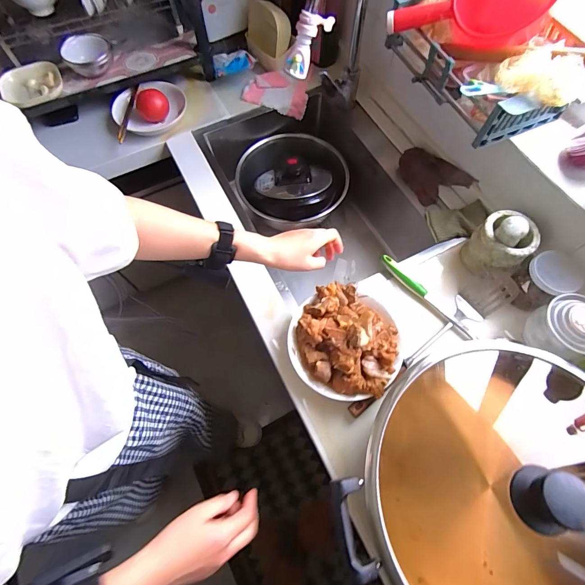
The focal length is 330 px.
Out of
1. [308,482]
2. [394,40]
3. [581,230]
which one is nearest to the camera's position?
[581,230]

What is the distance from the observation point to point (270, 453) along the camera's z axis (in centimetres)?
130.8

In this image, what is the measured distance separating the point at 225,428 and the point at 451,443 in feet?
3.37

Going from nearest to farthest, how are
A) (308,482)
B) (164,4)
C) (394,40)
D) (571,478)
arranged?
(571,478)
(394,40)
(164,4)
(308,482)

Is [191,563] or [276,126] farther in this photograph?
[276,126]

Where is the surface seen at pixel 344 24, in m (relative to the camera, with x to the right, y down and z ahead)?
(0.138, -0.714, 0.874)

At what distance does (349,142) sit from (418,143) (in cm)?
18.9

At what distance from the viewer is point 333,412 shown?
592mm

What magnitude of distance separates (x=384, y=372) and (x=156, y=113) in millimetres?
829

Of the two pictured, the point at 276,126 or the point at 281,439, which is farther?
the point at 281,439

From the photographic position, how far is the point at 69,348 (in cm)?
28.0

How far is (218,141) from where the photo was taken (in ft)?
3.06

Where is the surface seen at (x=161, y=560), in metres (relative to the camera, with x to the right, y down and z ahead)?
(-0.141, 0.288, 0.353)

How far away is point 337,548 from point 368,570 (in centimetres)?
96.5

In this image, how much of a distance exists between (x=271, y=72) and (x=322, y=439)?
3.055 feet

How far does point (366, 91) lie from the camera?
0.92 metres

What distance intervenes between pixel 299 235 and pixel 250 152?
566mm

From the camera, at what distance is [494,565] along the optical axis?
1.482 ft

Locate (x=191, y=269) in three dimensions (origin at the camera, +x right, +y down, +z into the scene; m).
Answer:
(-0.149, -0.034, 0.485)

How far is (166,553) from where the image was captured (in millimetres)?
359

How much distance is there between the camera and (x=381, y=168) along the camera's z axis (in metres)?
0.91

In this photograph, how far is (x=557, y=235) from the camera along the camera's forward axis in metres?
0.60

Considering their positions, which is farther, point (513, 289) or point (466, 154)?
point (466, 154)
